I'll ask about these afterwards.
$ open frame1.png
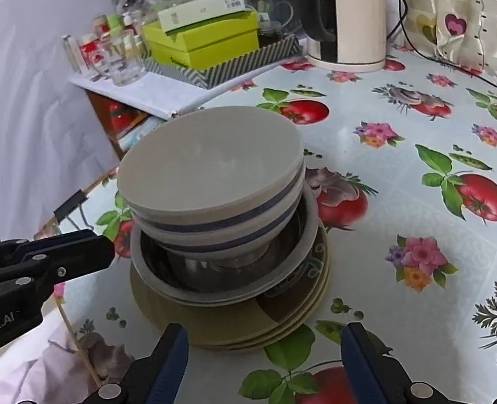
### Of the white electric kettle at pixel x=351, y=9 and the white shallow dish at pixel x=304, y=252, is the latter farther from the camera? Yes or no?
No.

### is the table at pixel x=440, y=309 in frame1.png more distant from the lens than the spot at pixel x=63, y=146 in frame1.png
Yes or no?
No.

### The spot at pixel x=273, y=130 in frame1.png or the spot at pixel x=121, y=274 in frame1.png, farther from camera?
The spot at pixel x=121, y=274 in frame1.png.

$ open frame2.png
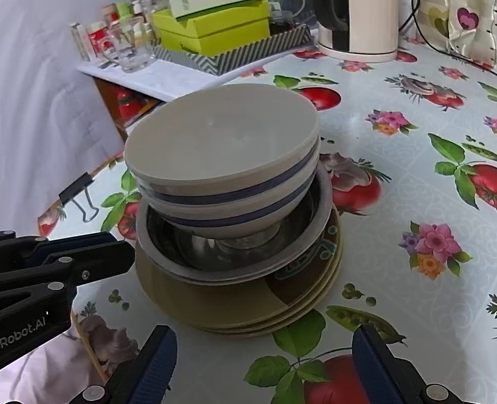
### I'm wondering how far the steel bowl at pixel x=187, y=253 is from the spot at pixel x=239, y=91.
11.3 cm.

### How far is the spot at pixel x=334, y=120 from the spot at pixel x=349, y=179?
10.3 cm.

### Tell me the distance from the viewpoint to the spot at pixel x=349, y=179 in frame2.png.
27.5 cm.

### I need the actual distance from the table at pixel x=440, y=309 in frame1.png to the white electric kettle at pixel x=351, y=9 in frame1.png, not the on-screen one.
44.0 cm.

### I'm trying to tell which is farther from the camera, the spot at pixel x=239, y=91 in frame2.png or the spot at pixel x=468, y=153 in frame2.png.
The spot at pixel x=468, y=153 in frame2.png.

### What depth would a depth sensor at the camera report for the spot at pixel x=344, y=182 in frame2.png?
27.4 cm.

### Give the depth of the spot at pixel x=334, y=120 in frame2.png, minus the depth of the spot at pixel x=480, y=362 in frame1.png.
19.3 cm.

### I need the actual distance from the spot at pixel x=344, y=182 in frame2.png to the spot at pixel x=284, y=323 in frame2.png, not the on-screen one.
14.7 cm.

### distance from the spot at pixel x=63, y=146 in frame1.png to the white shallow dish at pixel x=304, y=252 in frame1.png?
109.9 cm.

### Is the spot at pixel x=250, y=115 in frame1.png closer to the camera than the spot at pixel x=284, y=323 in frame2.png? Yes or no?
No.

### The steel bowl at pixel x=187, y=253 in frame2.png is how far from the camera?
19.6 cm.

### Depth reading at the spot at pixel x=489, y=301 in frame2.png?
17.0 cm.

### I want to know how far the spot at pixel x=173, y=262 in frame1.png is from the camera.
20.6 cm.

